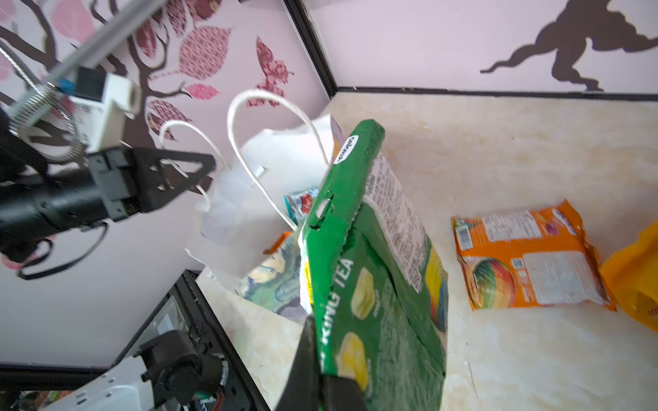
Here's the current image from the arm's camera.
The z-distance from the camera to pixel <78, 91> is 22.7 centimeters.
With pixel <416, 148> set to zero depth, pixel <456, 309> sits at -18.0 centimeters.
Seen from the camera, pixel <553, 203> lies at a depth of 34.9 centimeters.
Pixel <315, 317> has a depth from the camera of 7.2 centimeters.
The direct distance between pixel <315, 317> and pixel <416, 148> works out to 51.3 centimeters.
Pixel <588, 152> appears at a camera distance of 36.1 centimeters.
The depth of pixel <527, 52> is 44.5 centimeters.
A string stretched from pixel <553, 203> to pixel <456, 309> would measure 21.2 centimeters.
